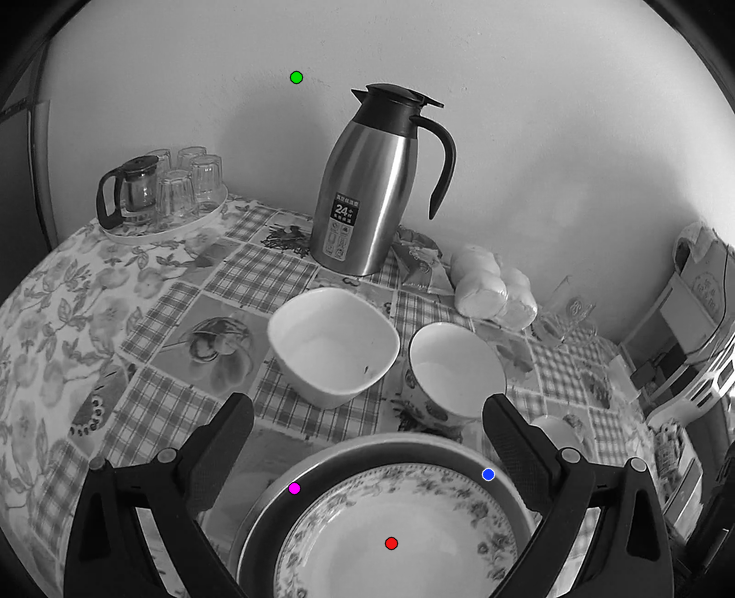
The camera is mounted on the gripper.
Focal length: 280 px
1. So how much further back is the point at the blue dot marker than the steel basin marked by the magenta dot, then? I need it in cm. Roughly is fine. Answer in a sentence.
The depth offset of the point at the blue dot marker relative to the steel basin marked by the magenta dot is 4 cm.
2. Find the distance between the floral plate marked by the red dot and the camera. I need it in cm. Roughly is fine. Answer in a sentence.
The scene depth at the floral plate marked by the red dot is 16 cm.
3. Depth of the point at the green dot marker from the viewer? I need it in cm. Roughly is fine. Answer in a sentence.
The z-distance from the camera to the point at the green dot marker is 36 cm.
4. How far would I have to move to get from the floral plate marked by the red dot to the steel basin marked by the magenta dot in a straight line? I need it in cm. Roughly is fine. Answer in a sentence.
distance from the floral plate marked by the red dot to the steel basin marked by the magenta dot is roughly 9 cm
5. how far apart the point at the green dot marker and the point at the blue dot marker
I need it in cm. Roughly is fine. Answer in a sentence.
A string stretched from the point at the green dot marker to the point at the blue dot marker would measure 63 cm.
